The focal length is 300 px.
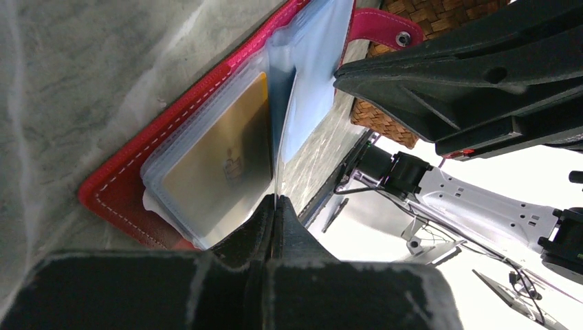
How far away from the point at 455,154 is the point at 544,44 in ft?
0.257

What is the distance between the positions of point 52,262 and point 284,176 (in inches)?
8.17

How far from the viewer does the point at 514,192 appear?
0.776 meters

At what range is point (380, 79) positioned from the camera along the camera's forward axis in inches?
6.46

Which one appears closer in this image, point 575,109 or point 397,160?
point 575,109

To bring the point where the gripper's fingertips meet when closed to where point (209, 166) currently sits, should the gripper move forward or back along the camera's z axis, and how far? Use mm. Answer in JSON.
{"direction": "back", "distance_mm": 46}

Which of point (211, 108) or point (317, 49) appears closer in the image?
point (211, 108)

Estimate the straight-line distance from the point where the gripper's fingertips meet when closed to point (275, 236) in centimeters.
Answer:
5.8

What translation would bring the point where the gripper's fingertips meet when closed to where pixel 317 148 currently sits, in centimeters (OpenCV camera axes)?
(3.3, -3.6, 14.4)

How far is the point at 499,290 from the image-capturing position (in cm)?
83.2

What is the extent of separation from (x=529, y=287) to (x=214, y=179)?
989 mm

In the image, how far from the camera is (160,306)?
0.100 feet

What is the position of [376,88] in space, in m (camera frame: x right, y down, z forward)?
(0.051, -0.046, 0.175)

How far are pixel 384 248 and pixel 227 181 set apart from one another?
1.242 metres

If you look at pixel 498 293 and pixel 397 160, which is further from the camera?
pixel 498 293

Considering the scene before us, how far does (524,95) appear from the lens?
5.73 inches

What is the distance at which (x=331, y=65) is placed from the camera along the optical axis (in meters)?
0.168

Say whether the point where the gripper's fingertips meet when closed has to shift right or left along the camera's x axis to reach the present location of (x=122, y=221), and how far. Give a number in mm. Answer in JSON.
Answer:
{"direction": "left", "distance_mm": 44}

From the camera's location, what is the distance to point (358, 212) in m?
1.299

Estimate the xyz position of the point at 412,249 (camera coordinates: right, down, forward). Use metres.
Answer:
(0.432, 0.295, 1.049)

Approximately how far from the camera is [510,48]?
0.467 feet

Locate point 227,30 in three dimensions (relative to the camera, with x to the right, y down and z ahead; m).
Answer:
(-0.020, -0.043, 0.094)

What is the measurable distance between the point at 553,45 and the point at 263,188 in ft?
0.489

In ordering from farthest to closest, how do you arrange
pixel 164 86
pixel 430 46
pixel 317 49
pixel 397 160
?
1. pixel 397 160
2. pixel 430 46
3. pixel 317 49
4. pixel 164 86

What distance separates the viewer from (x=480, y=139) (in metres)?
0.170

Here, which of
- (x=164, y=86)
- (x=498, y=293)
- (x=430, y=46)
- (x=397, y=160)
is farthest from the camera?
(x=498, y=293)
